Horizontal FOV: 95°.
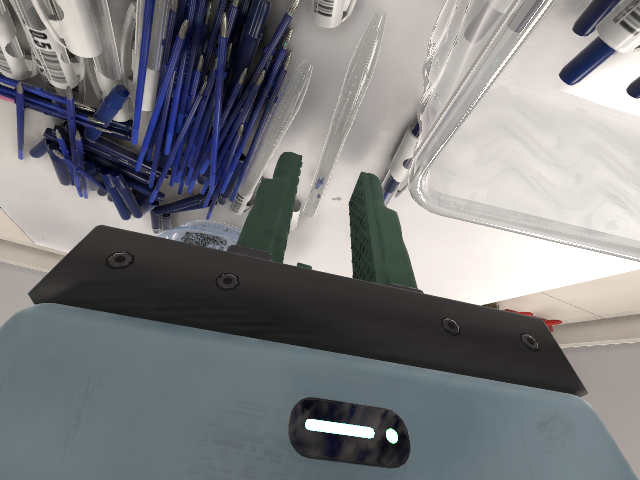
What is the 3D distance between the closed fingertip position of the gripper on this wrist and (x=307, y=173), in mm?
38

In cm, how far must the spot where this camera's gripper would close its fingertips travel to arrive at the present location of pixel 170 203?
13.7

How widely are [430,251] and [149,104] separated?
21.9 cm

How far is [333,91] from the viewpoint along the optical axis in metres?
0.133

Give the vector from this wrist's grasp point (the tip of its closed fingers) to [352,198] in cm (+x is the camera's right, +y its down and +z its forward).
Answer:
(1.3, 0.9, -0.1)

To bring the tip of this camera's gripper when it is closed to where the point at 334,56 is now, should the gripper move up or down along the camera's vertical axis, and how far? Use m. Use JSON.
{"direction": "up", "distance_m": 0.045}

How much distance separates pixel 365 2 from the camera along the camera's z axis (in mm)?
103

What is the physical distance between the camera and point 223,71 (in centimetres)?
12.0

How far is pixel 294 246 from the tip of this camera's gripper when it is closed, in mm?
134

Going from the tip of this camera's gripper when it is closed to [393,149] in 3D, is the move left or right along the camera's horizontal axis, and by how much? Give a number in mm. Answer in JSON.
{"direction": "right", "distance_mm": 36}

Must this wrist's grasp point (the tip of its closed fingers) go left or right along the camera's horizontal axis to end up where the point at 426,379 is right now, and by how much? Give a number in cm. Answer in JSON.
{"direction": "right", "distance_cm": 1.6}

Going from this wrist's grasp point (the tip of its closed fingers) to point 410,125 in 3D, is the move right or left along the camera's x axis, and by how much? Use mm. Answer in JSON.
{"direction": "right", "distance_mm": 40}

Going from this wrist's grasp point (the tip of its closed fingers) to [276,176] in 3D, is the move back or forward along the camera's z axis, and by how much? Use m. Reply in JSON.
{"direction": "back", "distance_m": 0.028}

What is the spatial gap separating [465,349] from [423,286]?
266 mm

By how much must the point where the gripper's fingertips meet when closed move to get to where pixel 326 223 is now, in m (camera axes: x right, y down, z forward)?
(0.002, 0.018, 0.082)

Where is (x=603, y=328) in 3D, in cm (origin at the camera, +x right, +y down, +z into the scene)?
(116.0, 36.2, 119.6)

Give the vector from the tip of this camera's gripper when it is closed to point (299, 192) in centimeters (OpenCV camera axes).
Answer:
(-1.8, -0.2, 5.3)

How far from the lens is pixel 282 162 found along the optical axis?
130 mm

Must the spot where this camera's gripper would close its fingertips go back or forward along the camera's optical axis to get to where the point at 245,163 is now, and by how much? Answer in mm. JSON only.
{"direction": "forward", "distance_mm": 24}

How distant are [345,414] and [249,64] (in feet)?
0.430
